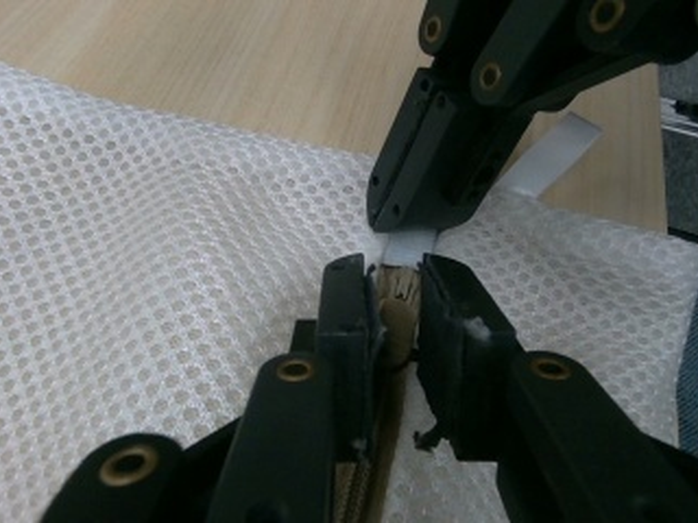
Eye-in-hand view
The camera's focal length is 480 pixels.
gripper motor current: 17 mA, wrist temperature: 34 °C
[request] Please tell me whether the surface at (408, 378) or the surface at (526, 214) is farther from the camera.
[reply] the surface at (526, 214)
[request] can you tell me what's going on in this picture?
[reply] two black robot grippers are working on a white mesh fabric item lying on a light wooden table. the nearer one has its jaws around a tan strip that looks like a zipper, and the other is over a pale strap just beyond it.
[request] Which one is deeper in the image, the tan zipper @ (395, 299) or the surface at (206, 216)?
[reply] the surface at (206, 216)
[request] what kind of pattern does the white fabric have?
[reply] it's a mesh covered in rows of small rounded holes.
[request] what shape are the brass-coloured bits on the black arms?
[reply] round rings
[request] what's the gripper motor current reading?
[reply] the gripper motor current is 17 mA.
